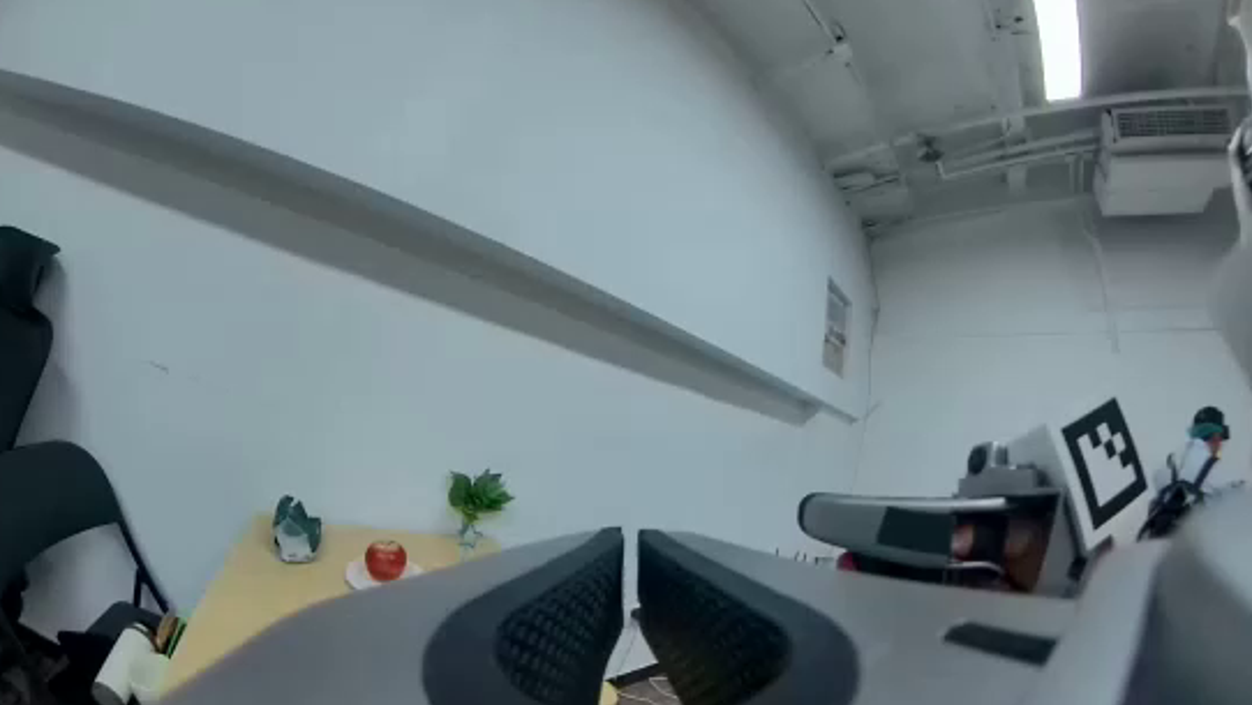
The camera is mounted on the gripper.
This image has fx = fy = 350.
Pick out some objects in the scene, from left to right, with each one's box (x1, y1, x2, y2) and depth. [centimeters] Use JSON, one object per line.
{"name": "red apple", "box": [365, 541, 407, 582], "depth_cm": 52.9}
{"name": "green potted plant", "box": [448, 469, 513, 557], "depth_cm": 86.5}

